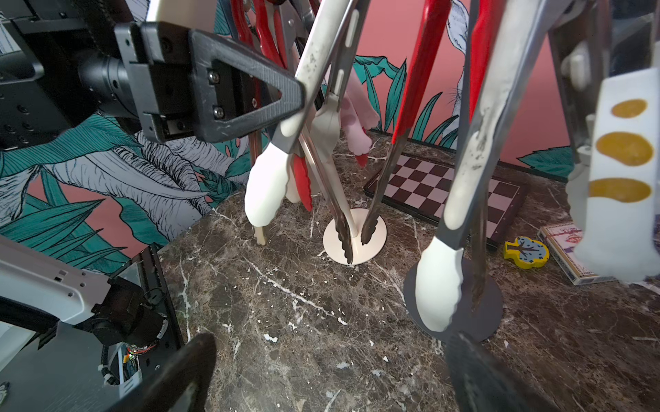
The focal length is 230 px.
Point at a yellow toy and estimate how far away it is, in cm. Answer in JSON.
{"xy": [528, 252], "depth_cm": 36.7}
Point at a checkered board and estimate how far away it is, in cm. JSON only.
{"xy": [420, 179], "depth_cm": 51.4}
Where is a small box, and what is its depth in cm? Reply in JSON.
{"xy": [560, 236], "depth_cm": 36.4}
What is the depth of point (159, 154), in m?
0.64
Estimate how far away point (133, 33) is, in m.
0.13
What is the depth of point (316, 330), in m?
0.40
